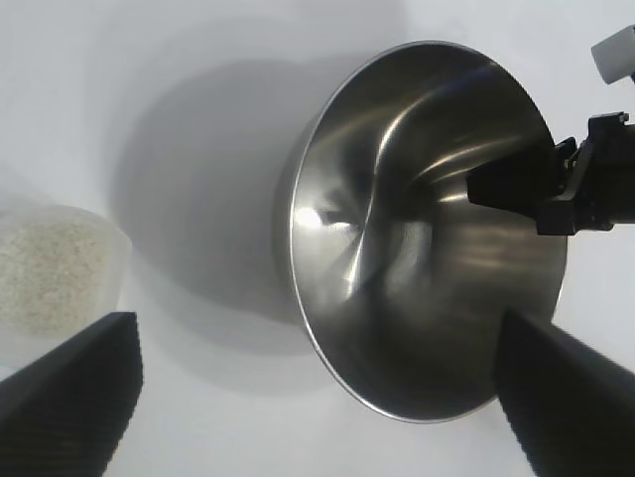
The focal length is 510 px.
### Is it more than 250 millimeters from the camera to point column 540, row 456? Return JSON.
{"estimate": false}

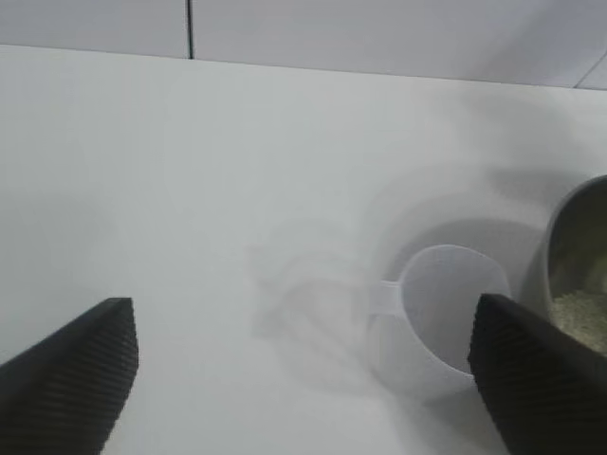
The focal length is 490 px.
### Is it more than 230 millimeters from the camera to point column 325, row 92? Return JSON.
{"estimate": true}

